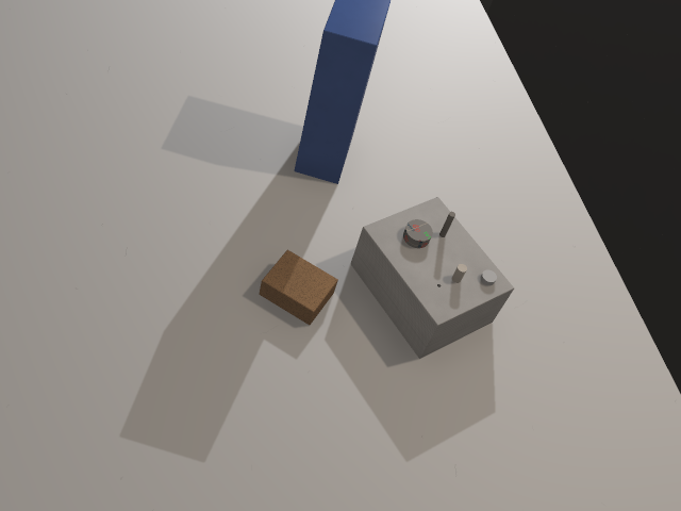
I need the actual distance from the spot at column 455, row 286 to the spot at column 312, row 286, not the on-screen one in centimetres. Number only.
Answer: 16
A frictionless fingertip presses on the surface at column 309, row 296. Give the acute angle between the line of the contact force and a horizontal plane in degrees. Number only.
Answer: 90
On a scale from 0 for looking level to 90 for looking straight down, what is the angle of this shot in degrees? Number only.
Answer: 52
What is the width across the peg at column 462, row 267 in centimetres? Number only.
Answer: 1
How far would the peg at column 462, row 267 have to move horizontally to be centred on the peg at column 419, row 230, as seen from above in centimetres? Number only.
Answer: 7
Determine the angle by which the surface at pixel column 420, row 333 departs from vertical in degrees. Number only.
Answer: 0
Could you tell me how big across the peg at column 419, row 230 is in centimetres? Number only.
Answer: 3
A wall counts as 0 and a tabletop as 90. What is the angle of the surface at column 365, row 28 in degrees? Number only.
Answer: 90
